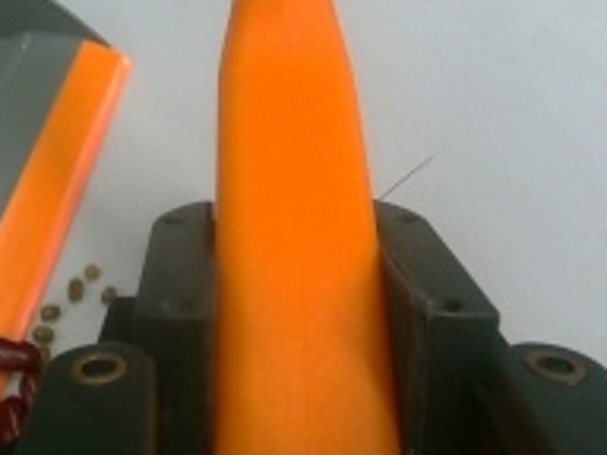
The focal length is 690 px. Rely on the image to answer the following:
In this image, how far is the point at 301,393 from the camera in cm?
8.1

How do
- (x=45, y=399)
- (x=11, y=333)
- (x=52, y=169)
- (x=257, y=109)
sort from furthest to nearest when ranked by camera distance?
(x=52, y=169) > (x=11, y=333) > (x=257, y=109) > (x=45, y=399)

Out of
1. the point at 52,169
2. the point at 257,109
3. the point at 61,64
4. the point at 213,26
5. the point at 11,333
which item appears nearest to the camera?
the point at 257,109

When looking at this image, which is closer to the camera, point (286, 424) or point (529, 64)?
point (286, 424)

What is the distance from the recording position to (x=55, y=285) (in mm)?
179

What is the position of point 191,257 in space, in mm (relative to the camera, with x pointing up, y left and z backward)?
(-4, 15, -91)

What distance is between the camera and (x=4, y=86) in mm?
210

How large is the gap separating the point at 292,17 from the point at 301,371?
69 millimetres

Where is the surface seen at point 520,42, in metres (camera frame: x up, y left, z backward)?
(0.068, -0.078, -0.262)

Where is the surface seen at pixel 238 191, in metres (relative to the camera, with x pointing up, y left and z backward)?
(0.005, 0.009, -0.097)

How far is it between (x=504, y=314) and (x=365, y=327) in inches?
4.89

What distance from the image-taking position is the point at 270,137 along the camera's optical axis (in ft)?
0.345

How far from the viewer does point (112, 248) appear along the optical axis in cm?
18.8

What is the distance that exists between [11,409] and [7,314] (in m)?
0.024

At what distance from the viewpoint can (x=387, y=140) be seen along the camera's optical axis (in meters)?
0.227

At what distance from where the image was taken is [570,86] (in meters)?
0.254

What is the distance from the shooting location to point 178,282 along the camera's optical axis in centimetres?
8.4

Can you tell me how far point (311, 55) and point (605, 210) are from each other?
0.145m

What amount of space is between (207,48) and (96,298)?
99 millimetres

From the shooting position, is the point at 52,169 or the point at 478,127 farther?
the point at 478,127

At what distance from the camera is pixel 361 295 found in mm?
89

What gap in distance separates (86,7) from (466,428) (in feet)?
0.674

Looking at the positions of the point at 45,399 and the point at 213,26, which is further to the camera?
the point at 213,26
